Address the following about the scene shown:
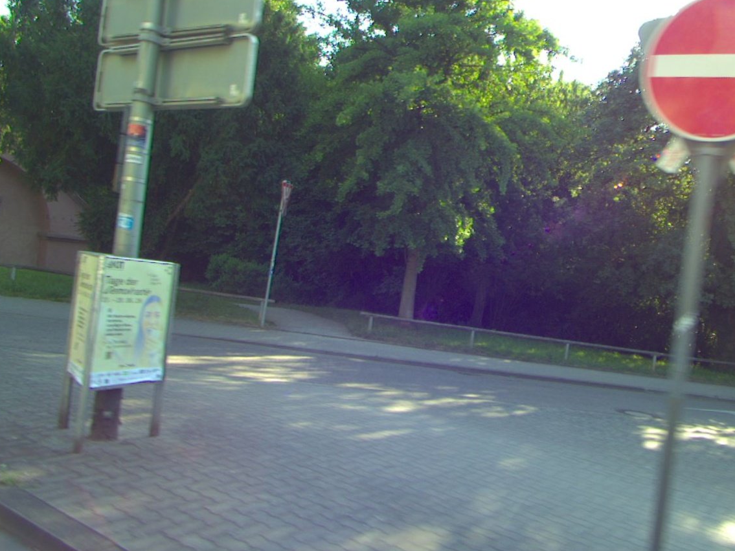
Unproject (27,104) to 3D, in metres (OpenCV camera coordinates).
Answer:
(-7.12, -3.50, 15.03)

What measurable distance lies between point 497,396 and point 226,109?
697 cm

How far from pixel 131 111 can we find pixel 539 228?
18917mm

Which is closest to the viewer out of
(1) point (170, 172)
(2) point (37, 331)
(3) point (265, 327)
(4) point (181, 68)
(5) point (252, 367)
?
(4) point (181, 68)

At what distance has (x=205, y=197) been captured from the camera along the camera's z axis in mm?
15106

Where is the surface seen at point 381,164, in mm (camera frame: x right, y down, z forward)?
(384, -2554, 15444)

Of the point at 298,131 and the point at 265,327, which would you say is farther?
the point at 298,131

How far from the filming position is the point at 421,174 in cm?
1505

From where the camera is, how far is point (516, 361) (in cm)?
1504

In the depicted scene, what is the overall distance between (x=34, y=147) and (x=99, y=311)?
514 inches

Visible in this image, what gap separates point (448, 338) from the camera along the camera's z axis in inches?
679

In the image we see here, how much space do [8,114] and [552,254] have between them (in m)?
16.8

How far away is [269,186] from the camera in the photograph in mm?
15524

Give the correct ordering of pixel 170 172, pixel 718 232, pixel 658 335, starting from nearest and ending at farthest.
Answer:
pixel 170 172 < pixel 718 232 < pixel 658 335

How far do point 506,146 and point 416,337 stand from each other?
18.4 ft

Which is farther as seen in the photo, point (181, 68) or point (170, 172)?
point (170, 172)

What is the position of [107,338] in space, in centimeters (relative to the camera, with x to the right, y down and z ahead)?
(-170, 41, 462)

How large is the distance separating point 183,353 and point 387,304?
17592 mm

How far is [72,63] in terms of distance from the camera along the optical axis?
46.9ft

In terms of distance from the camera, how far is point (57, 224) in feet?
89.7

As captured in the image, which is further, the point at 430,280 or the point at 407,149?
the point at 430,280

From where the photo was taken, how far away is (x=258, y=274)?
31.0 meters

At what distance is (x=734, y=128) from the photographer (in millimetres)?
2288
